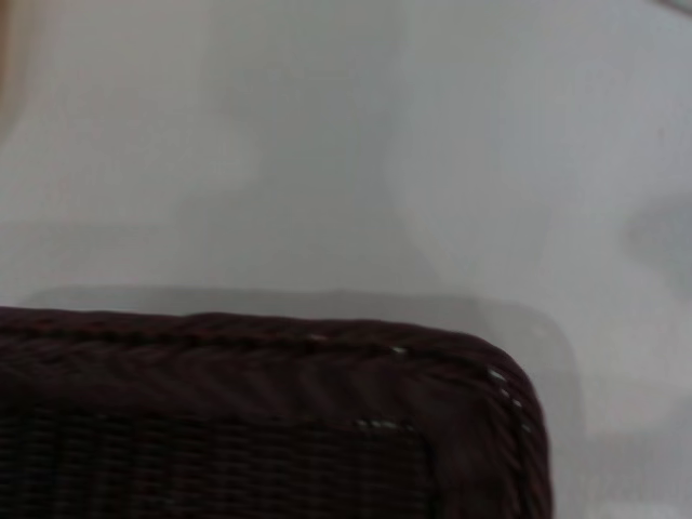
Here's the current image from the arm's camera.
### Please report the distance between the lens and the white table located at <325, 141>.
0.310 m from the camera.

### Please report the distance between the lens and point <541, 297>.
0.293 m from the camera.

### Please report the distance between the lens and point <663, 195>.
0.298 m from the camera.

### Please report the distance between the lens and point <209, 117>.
0.315 m from the camera.

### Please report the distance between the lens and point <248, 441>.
0.284 m from the camera.

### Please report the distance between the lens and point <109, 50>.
0.325 m from the camera.

